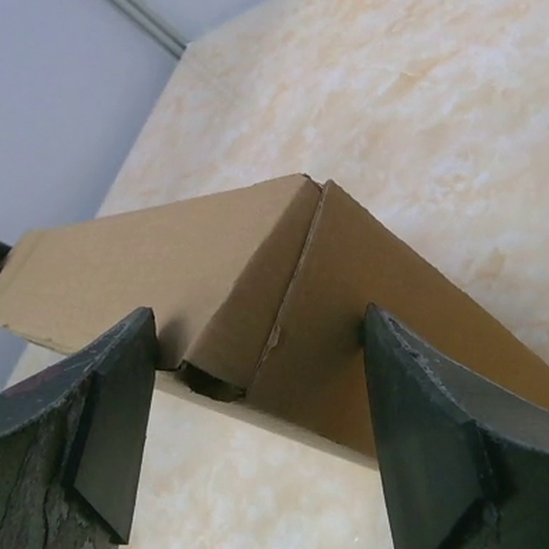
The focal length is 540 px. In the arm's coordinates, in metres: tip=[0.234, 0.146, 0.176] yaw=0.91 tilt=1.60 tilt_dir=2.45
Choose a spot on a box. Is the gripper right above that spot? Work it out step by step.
Box: at (292, 270)
Going straight down, the gripper lands at: (264, 320)
Offset right in the picture ≈ 0.017 m
Offset up in the picture ≈ 0.004 m
Picture right, in the arm's axes = (cos(yaw), sin(yaw)) = (cos(0.91), sin(0.91)) = (0.614, 0.790)
Picture up, in the arm's axes = (-sin(yaw), cos(yaw)) = (-0.790, 0.614)
Move = offset right × picture right + offset up × picture up = 0.017 × (0.614, 0.790) + 0.004 × (-0.790, 0.614) = (0.007, 0.016) m
Target = tip + move = (0.234, 0.146) + (0.007, 0.016) = (0.241, 0.162) m
Length of the move = √(0.007² + 0.016²) = 0.017 m
Lined up (within 0.02 m)? 0.017 < 0.02, so yes
